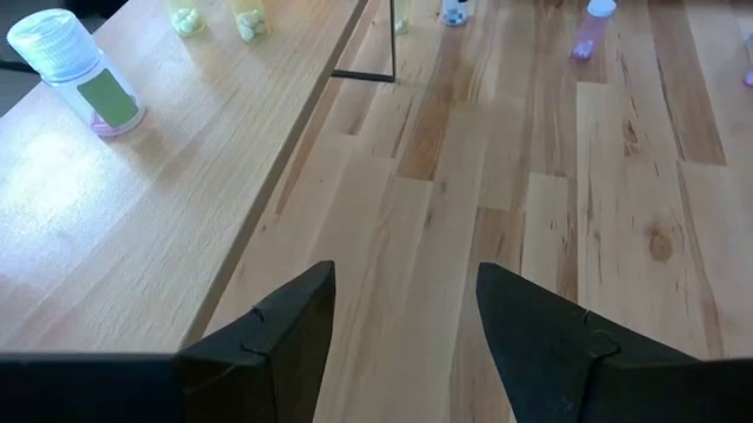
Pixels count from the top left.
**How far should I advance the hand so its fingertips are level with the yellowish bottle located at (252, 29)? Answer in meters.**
0.199 meters forward.

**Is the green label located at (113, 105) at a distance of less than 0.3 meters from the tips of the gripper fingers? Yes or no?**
yes

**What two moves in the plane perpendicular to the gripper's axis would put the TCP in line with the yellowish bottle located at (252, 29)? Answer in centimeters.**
You'd move 10.0 centimeters left and 8.7 centimeters up.

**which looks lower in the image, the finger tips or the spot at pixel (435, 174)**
In the image, the finger tips appear lower than the spot at pixel (435, 174).

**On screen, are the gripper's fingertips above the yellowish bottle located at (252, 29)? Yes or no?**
No.

